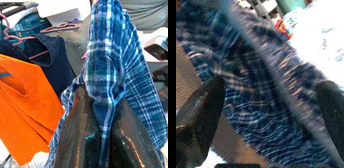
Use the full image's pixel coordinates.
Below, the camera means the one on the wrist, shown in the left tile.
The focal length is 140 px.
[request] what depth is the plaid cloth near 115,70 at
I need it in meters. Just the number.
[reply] 0.066
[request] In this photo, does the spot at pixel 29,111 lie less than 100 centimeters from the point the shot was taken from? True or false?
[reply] True.
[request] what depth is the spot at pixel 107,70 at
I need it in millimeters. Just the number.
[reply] 65
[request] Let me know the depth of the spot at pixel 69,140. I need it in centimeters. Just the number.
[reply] 5.6
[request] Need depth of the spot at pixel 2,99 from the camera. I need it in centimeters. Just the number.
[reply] 52.5
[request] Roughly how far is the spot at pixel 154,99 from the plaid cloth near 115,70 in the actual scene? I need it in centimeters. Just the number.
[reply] 6.9
